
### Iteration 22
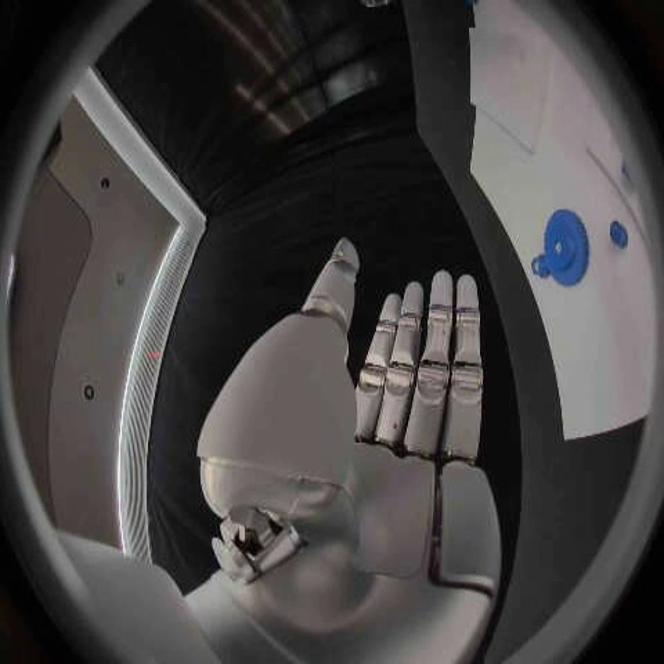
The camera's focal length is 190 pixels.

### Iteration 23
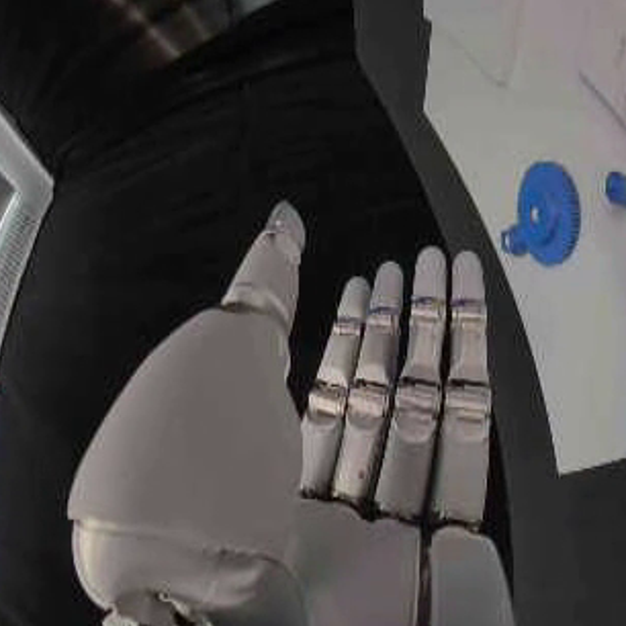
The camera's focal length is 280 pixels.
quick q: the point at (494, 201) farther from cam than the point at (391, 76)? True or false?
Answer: false
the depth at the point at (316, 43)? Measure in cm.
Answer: 98.6
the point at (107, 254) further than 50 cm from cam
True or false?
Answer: true
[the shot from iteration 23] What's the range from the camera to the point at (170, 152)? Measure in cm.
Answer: 100.8
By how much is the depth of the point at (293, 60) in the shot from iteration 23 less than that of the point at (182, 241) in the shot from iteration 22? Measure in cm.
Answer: 32.0
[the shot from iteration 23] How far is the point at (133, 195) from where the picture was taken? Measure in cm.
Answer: 97.2
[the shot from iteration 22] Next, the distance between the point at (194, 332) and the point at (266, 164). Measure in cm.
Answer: 108.3
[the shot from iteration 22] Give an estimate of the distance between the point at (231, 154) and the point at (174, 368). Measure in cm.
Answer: 135.0
